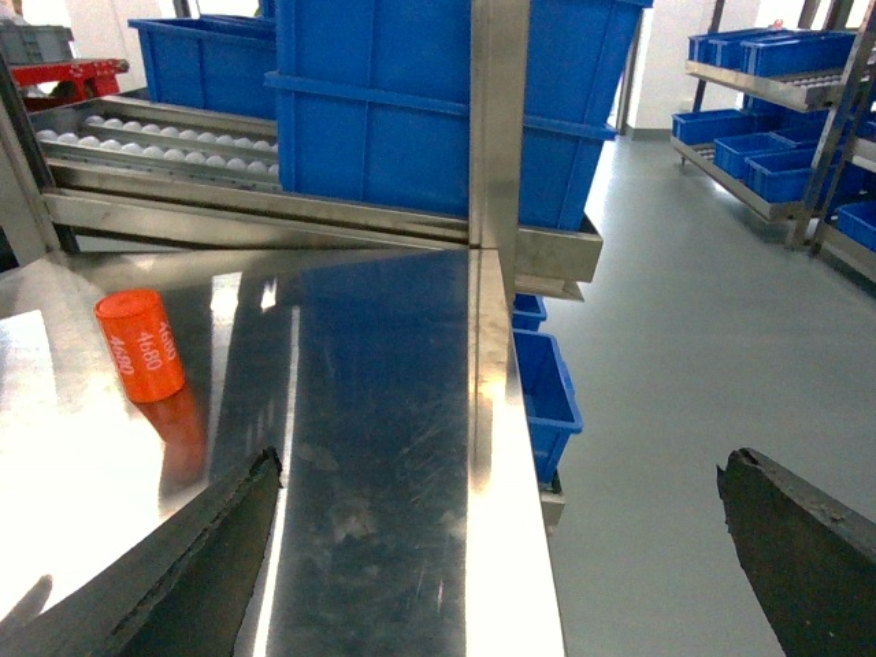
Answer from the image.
Input: What is the distance between the camera and the capacitor at (141,346)?
a. 42.2 cm
b. 10.5 cm
c. 26.6 cm
d. 16.7 cm
Output: a
Input: Report the longest visible dimension of the capacitor at (141,346).
a. 22.1 cm
b. 14.3 cm
c. 6.0 cm
d. 9.2 cm
Output: d
